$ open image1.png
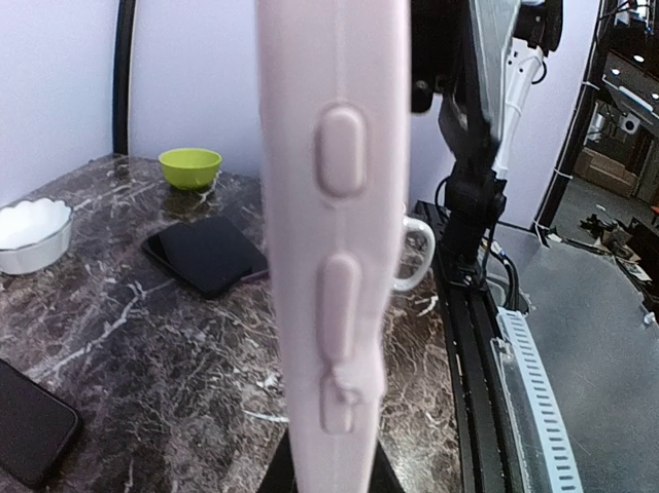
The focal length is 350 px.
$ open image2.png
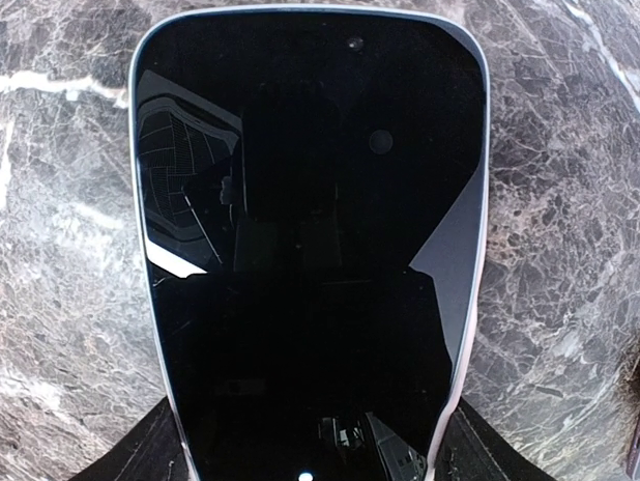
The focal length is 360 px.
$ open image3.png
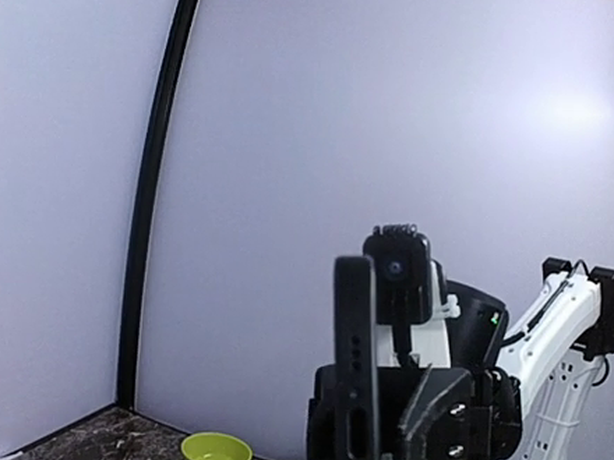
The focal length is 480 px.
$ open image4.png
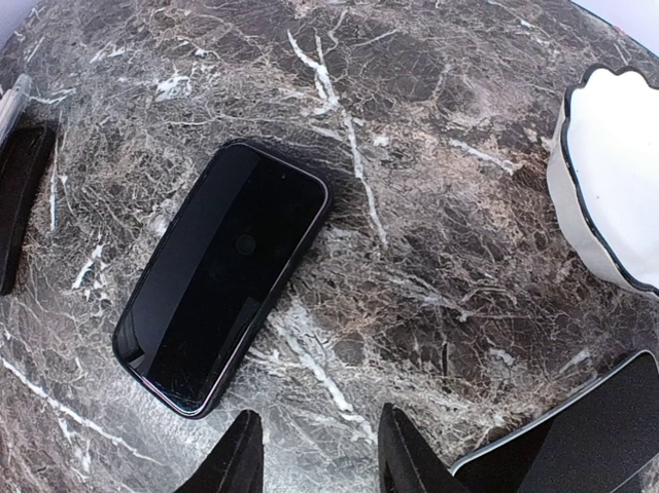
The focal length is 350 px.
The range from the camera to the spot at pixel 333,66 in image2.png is 7.5 centimeters.
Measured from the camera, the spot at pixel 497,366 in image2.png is 9.7 centimeters away.
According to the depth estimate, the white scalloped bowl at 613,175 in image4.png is 14.9 centimeters from the camera.
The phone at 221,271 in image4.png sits 17.9 centimeters from the camera.
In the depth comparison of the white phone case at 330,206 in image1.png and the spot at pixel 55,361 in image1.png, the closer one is the white phone case at 330,206 in image1.png.
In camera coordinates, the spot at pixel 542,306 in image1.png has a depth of 44.9 centimeters.
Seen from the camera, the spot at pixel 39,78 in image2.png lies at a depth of 7.4 centimeters.
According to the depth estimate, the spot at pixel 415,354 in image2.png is 8.9 centimeters from the camera.
